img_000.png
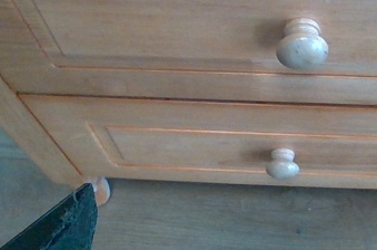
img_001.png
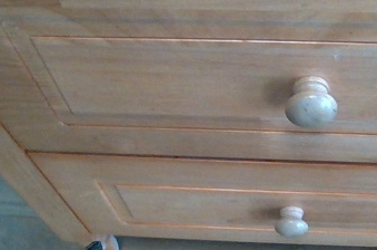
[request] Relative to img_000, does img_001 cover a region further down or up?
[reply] Up.
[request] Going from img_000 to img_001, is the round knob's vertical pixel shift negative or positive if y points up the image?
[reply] Negative.
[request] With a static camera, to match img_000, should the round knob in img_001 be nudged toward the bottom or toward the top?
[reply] Toward the top.
